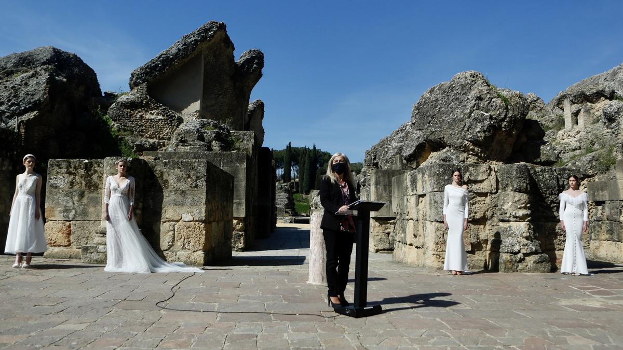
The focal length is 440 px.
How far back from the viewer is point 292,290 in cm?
509

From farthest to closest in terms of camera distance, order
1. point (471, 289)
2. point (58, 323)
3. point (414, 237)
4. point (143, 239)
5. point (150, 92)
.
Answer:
1. point (150, 92)
2. point (414, 237)
3. point (143, 239)
4. point (471, 289)
5. point (58, 323)

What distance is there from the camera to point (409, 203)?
8688 millimetres

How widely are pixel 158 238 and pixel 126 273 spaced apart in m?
1.05

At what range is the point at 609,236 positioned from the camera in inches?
412

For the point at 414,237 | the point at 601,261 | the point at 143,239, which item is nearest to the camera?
the point at 143,239

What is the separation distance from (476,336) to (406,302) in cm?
131

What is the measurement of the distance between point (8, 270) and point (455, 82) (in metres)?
11.6

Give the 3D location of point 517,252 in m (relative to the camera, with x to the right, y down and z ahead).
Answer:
(3.30, 1.24, 7.07)

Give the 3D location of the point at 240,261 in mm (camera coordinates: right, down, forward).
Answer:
(-1383, 1669, 8547)

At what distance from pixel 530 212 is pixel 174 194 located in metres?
5.81

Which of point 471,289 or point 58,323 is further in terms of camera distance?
point 471,289

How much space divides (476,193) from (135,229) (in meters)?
5.49

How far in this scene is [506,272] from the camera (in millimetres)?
7012

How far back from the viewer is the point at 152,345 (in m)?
2.96

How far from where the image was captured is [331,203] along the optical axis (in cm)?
424

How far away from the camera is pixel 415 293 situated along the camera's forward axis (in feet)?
16.7

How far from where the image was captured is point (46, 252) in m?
7.43

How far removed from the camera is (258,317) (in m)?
3.78

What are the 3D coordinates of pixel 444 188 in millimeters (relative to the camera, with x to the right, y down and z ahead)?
(2235, 227, 7434)

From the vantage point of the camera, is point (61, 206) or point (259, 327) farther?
point (61, 206)

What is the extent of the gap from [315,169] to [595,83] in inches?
2175

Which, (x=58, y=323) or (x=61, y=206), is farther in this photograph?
(x=61, y=206)
